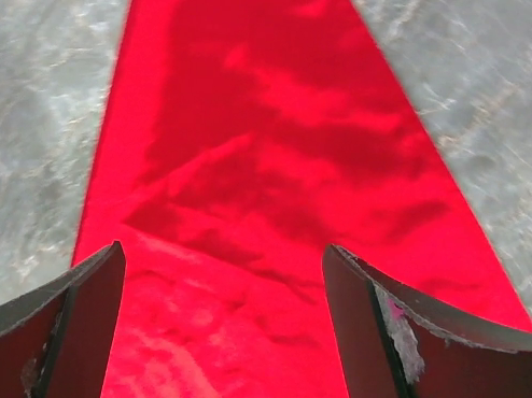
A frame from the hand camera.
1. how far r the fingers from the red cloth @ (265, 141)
14.2cm from the fingertips.
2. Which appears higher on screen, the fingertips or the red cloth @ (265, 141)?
In the photo, the red cloth @ (265, 141) appears higher than the fingertips.
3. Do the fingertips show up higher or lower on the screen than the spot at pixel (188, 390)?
In the picture, the fingertips appear higher than the spot at pixel (188, 390).
